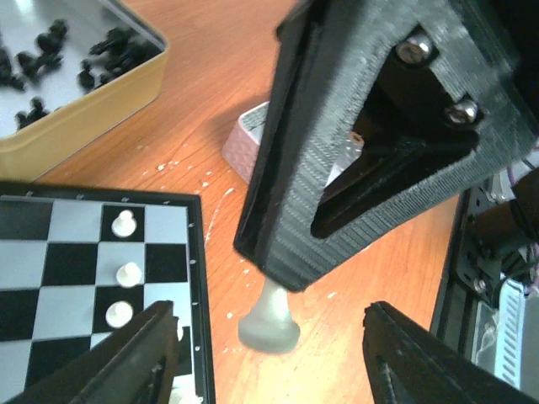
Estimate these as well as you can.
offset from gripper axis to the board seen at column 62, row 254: Left: 0.14 meters, down: 0.05 meters.
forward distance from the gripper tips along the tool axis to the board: 0.11 meters.
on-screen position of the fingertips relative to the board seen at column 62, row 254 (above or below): Below.
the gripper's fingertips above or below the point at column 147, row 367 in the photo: Above.
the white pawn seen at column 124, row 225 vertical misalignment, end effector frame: Down: 0.04 meters.
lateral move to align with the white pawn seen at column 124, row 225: Left: 0.11 meters.
